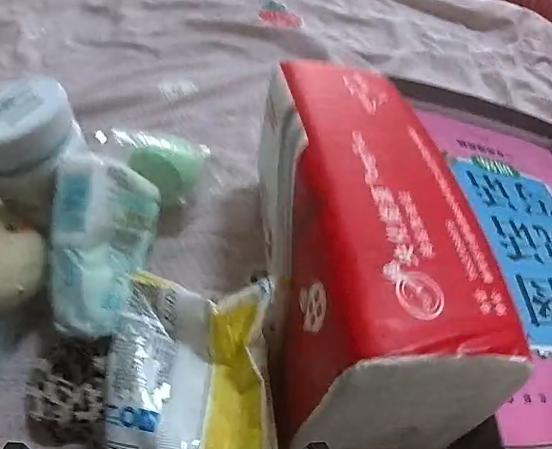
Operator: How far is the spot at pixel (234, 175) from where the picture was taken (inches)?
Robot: The camera is separated from the spot at pixel (234, 175) by 11.6 in.
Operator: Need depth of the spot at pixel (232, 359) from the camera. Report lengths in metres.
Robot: The range from the camera to the spot at pixel (232, 359) is 0.159 m.
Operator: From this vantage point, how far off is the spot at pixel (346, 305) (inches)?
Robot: The distance between the lens and the spot at pixel (346, 305) is 4.9 in.
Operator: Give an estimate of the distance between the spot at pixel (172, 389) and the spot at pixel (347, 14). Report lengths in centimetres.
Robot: In the real scene, the spot at pixel (172, 389) and the spot at pixel (347, 14) are separated by 55.1 cm, point to point.
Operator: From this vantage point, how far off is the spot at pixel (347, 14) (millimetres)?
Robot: Seen from the camera, the spot at pixel (347, 14) lies at a depth of 556 mm.
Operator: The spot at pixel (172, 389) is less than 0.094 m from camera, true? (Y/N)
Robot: N
